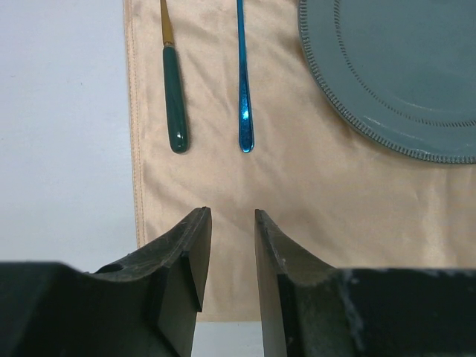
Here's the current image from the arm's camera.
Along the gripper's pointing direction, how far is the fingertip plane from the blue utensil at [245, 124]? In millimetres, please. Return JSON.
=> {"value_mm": 93}
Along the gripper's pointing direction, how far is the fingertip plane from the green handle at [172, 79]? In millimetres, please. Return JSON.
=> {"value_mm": 116}
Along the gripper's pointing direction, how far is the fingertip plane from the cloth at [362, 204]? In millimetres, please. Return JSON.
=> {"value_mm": 45}
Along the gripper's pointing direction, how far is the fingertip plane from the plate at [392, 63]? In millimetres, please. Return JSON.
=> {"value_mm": 120}
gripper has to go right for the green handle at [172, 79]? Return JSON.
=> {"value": false}
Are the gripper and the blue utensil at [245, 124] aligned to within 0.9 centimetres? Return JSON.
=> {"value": false}
